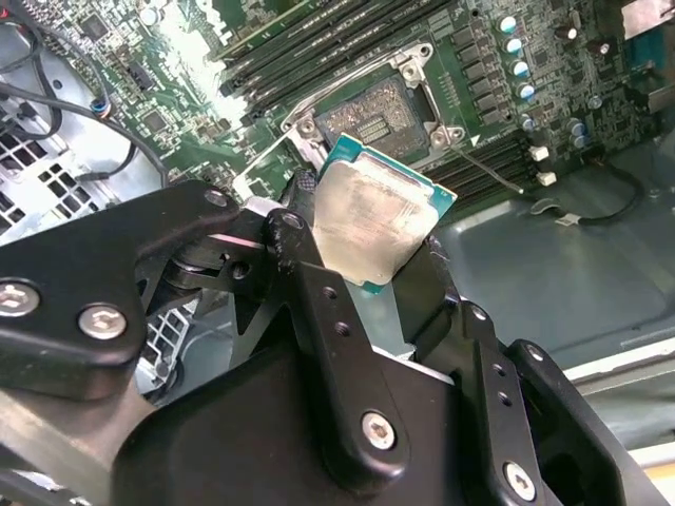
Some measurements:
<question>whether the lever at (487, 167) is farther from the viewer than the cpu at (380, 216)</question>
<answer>Yep</answer>
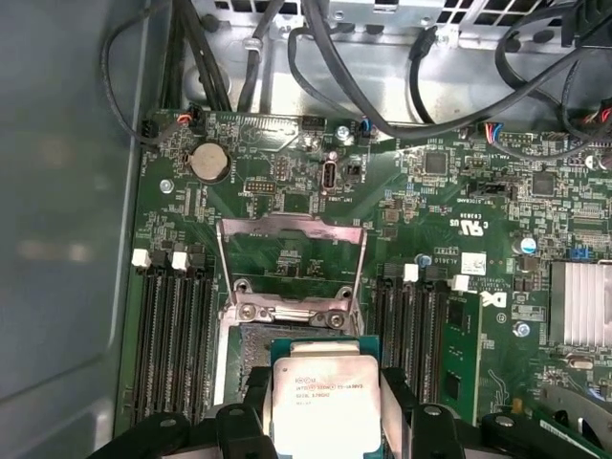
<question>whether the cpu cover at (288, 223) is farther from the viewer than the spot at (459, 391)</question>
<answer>Yep</answer>
